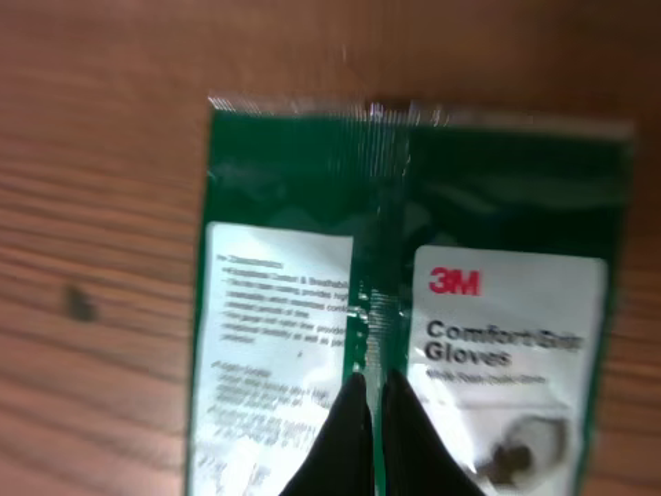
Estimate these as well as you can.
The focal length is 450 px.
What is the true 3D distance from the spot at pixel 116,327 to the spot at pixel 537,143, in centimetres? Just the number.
16.0

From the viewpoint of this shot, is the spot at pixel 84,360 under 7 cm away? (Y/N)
N

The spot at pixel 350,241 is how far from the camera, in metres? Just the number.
0.144

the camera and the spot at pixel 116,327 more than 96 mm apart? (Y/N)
Y

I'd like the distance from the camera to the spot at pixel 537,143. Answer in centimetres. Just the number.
14.1

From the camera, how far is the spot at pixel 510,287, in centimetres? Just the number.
13.6

